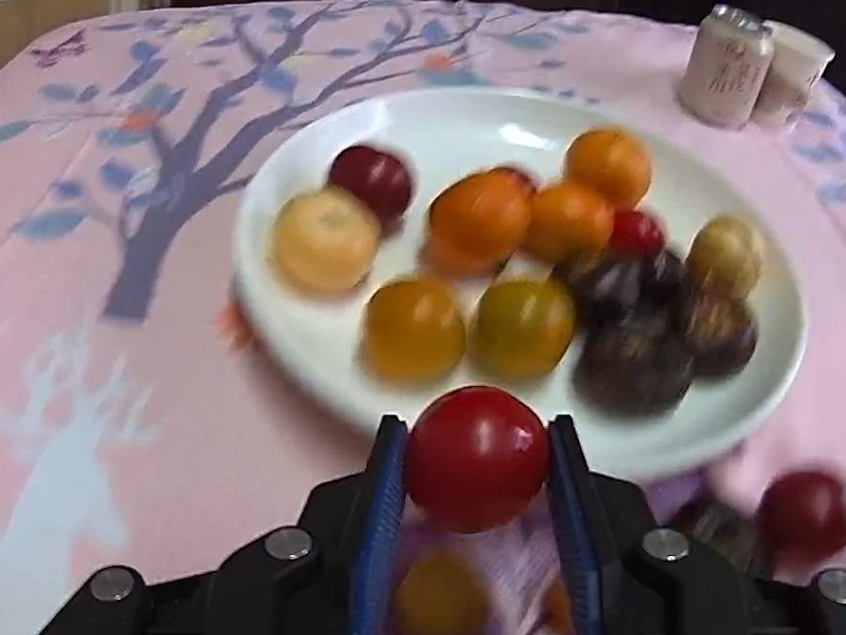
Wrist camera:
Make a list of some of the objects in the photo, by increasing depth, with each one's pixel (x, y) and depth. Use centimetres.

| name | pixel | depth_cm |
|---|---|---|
| red cherry tomato | [475, 458] | 10.8 |
| orange fruit | [484, 217] | 23.6 |
| red cherry tomato | [376, 177] | 25.2 |
| orange fruit | [568, 218] | 25.4 |
| red cherry tomato | [635, 233] | 26.2 |
| orange fruit | [612, 161] | 28.6 |
| white plate | [446, 135] | 32.9 |
| silver can | [731, 57] | 40.1 |
| white cup | [800, 58] | 40.9 |

